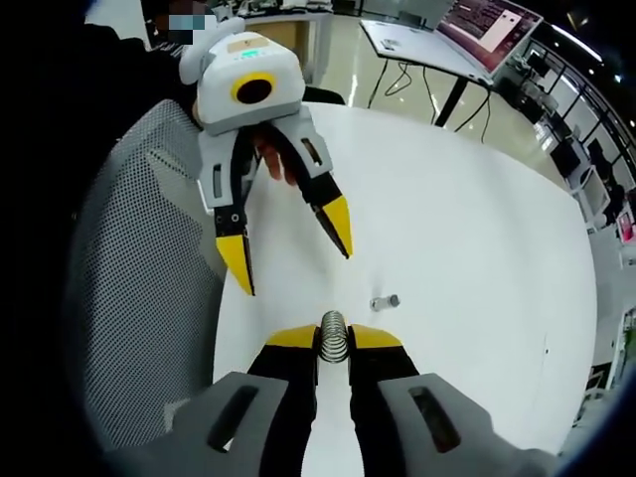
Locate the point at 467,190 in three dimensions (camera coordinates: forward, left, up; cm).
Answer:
(31.0, -25.5, 8.3)

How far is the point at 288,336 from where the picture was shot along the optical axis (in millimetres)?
91

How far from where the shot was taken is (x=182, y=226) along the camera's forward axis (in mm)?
195

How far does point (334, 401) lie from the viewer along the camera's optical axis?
18.0 cm

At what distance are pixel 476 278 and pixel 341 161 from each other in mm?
272

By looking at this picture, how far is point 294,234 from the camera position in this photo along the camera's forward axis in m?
0.259

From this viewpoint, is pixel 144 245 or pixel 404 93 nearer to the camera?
pixel 144 245

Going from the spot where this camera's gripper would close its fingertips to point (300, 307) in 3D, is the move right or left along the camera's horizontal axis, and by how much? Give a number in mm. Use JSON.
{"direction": "left", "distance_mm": 32}

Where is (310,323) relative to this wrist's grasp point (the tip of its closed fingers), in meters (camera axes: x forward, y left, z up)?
(0.092, 0.020, -0.033)

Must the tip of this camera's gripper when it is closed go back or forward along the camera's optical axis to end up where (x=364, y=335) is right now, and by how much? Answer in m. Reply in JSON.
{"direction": "back", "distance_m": 0.032}

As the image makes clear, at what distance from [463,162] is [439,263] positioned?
23.8cm

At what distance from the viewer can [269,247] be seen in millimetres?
251

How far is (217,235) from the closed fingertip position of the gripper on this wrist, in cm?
10.3

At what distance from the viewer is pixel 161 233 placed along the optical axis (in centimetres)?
17.0

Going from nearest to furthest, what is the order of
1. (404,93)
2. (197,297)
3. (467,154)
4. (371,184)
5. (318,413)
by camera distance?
(318,413)
(197,297)
(371,184)
(467,154)
(404,93)

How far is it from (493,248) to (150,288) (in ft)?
1.548

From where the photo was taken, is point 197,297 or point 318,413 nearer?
point 318,413

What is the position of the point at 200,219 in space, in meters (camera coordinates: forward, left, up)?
(0.219, 0.150, 0.021)

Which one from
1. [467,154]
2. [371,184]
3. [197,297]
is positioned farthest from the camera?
[467,154]

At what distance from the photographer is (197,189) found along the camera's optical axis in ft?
0.693

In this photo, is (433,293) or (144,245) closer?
(144,245)

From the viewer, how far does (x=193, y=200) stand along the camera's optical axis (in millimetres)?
208

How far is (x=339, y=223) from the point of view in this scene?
163mm

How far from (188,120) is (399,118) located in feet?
1.264

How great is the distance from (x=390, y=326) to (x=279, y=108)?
0.240 m

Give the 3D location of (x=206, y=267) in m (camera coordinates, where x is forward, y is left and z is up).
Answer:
(0.231, 0.149, -0.039)

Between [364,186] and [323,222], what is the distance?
154mm
